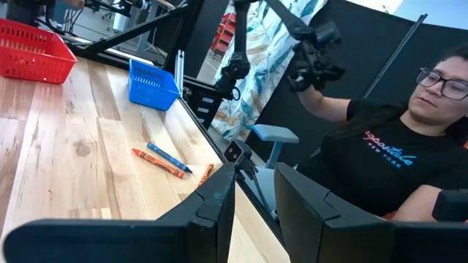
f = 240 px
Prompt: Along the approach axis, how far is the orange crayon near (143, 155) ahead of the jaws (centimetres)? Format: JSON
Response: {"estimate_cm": 25.4}

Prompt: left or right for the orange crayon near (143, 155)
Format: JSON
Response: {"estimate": "left"}

